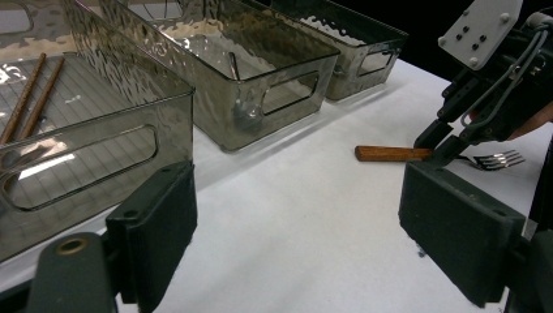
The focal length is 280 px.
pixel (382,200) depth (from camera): 0.261 m
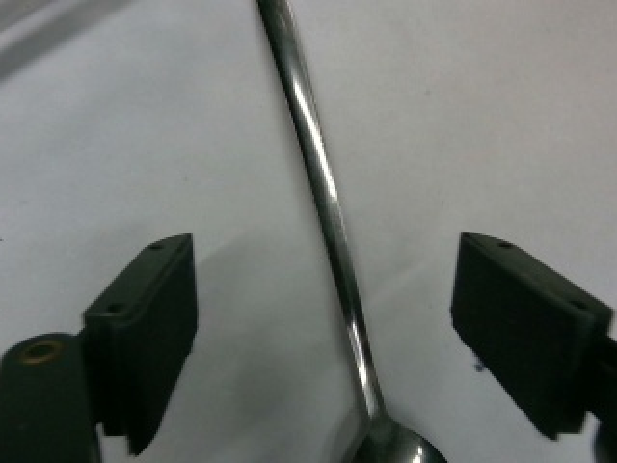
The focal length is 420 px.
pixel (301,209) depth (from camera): 0.125 m
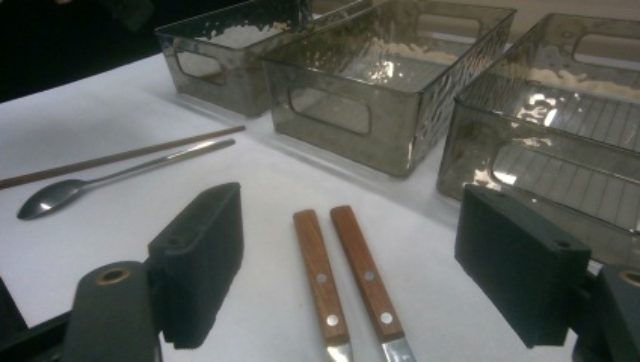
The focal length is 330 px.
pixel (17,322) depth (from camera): 0.193 m
